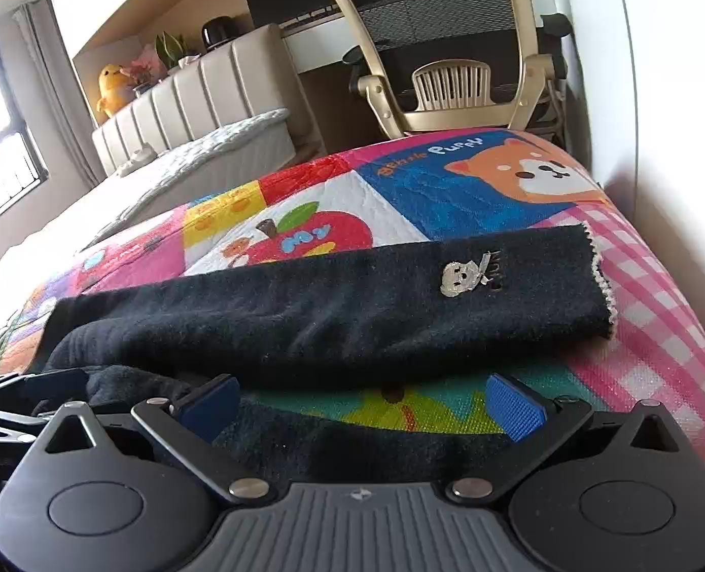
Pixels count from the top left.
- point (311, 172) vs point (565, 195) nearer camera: point (565, 195)
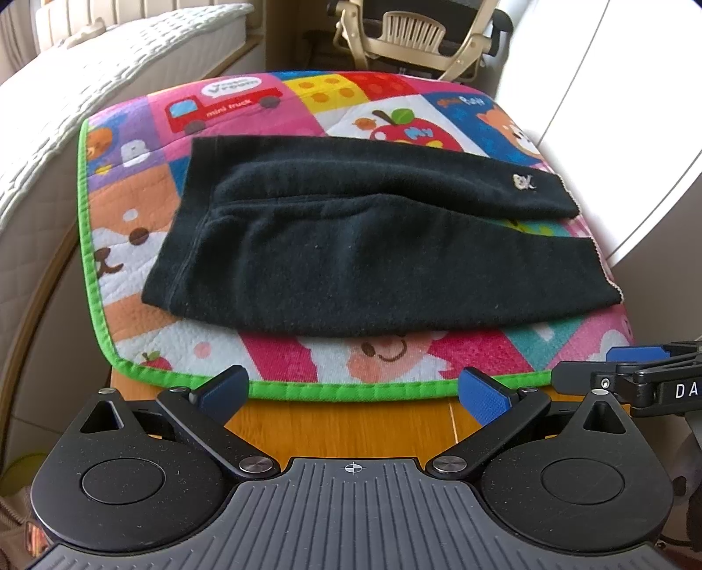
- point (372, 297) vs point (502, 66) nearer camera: point (372, 297)
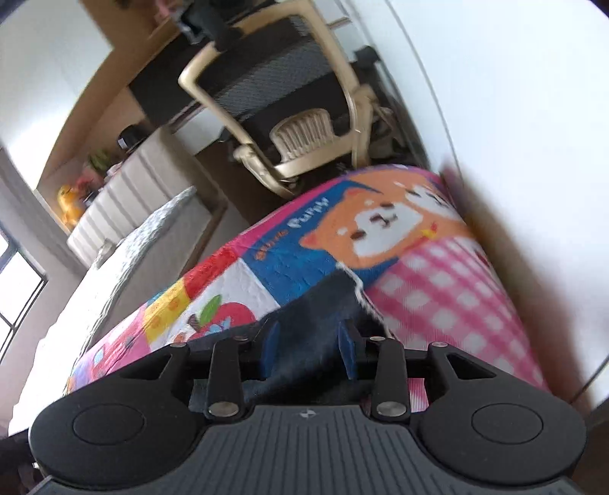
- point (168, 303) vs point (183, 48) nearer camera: point (168, 303)
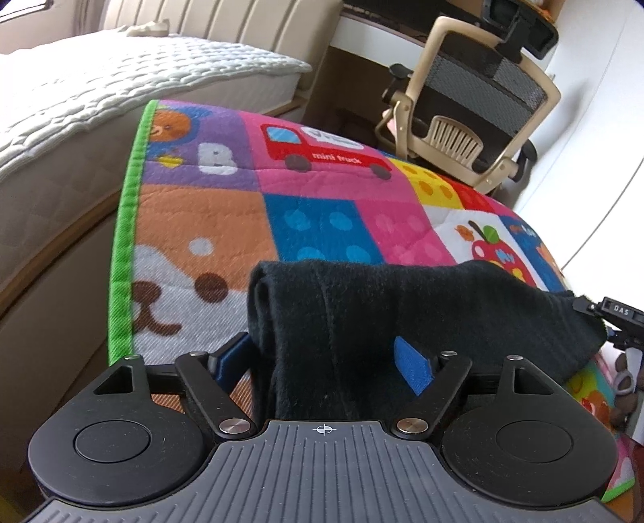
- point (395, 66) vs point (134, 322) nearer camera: point (134, 322)
